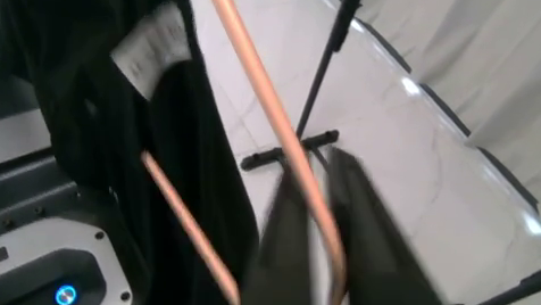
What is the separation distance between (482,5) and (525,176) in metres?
0.703

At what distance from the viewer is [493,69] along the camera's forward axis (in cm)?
145.2

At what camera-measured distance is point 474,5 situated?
4.713 feet

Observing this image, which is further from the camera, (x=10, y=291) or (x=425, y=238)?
(x=425, y=238)

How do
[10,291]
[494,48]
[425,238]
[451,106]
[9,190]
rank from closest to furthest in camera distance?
[10,291]
[9,190]
[425,238]
[494,48]
[451,106]

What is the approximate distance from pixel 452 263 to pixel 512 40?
0.871 m

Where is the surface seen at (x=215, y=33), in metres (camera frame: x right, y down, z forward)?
(-0.242, -0.527, 1.676)

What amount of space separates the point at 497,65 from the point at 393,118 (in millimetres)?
448

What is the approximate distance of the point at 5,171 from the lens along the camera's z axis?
34.5cm

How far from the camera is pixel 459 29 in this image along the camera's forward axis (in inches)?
59.41

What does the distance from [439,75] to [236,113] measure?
0.945 m

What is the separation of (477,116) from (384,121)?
1.304 ft

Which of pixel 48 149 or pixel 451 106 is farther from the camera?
pixel 451 106

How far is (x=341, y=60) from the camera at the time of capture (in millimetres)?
1743

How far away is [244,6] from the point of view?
1.844 metres

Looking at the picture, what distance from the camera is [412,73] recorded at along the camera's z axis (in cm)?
173.0

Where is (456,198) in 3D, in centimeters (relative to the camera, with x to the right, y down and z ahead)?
(71.6, 17.7, 137.3)

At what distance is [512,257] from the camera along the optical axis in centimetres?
125.7

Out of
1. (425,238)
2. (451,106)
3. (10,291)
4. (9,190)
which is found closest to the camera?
(10,291)

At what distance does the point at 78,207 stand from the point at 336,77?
57.06 inches

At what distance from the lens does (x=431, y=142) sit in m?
1.524

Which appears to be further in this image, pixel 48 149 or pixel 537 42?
pixel 537 42

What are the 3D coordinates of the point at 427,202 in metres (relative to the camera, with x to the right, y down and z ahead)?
(0.589, 0.185, 1.340)
